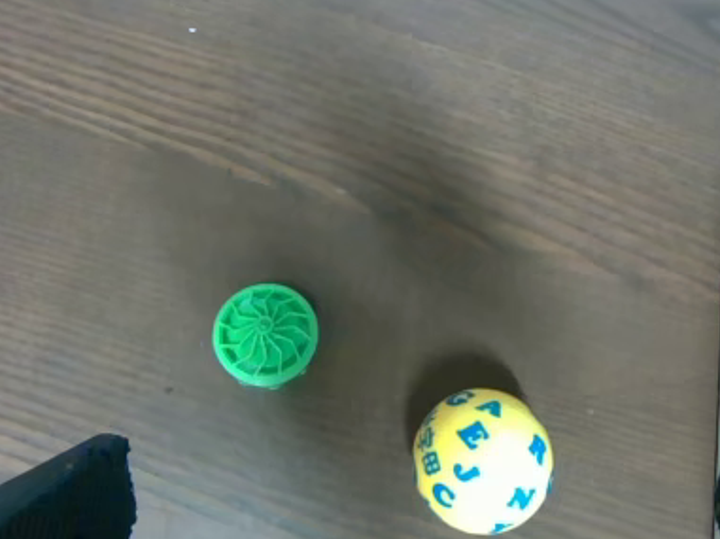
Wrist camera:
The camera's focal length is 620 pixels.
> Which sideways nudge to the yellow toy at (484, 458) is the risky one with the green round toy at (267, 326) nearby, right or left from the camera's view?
left
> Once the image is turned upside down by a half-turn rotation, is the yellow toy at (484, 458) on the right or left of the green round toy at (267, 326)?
left
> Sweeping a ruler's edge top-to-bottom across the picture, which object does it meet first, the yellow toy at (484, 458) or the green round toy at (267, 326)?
the green round toy
